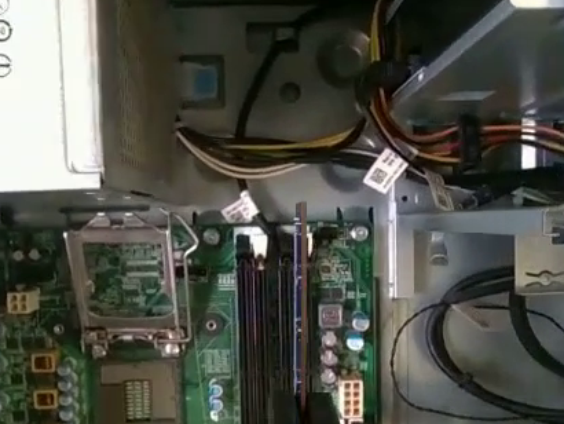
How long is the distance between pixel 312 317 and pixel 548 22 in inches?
6.66

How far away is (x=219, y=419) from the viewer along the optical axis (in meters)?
0.261

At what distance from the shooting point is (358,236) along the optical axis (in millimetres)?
265

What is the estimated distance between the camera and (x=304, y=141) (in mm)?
270

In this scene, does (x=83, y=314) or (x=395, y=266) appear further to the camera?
(x=395, y=266)

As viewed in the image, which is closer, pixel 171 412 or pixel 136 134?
pixel 136 134

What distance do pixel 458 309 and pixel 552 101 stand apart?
110 millimetres

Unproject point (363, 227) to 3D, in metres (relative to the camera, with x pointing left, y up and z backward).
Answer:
(-0.039, -0.008, -0.264)

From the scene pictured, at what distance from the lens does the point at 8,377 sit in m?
0.255

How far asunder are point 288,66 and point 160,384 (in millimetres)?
168

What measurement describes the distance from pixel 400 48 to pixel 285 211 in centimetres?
9.5

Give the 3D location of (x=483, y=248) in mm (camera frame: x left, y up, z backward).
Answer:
(-104, -19, -282)

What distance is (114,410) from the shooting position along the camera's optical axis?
0.255 meters

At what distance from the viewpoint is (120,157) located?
0.137m

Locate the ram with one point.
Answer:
[300, 303]

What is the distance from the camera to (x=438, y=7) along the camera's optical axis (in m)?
0.174

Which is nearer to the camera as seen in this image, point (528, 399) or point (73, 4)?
point (73, 4)

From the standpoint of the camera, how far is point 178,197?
0.247 m
